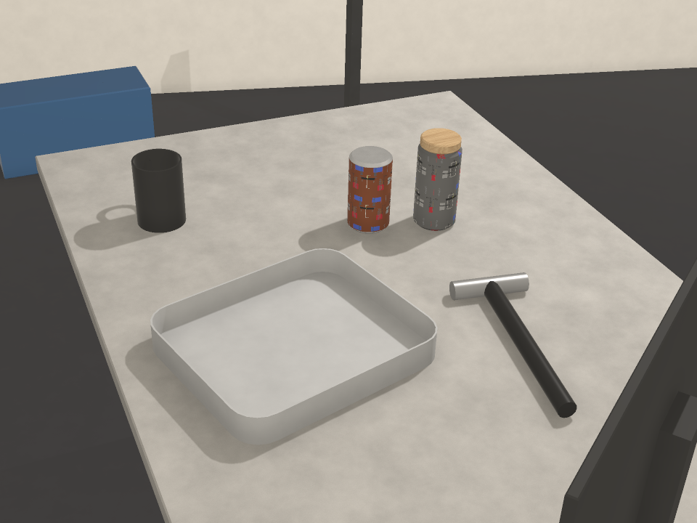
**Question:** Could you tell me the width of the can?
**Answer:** around 7 cm

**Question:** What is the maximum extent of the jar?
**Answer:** around 16 cm

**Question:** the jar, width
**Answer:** around 6 cm

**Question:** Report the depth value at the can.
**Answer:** around 153 cm

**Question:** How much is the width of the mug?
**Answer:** around 7 cm

